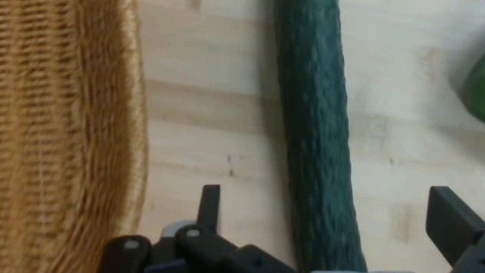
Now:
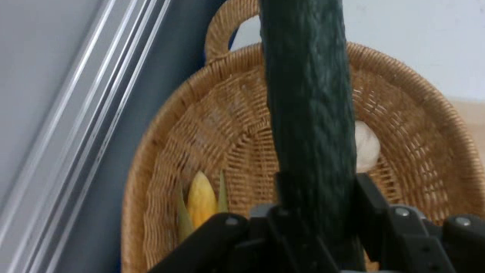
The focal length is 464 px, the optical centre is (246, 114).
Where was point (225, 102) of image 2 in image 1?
out of view
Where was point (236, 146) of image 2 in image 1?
out of view
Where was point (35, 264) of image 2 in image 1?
out of view
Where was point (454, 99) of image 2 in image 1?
out of view
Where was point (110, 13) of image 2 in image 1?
out of view
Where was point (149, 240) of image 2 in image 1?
out of view
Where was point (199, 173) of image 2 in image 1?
out of view
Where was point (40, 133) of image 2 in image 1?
out of view
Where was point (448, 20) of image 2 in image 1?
out of view
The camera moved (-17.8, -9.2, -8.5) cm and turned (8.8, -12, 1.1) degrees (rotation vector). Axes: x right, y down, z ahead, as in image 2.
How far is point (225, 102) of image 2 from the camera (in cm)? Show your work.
Match in image 1: out of view, so can't triangulate
Estimated depth ≈ 43.4 cm
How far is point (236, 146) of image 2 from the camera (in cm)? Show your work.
Match in image 1: out of view, so can't triangulate
Estimated depth ≈ 43.6 cm
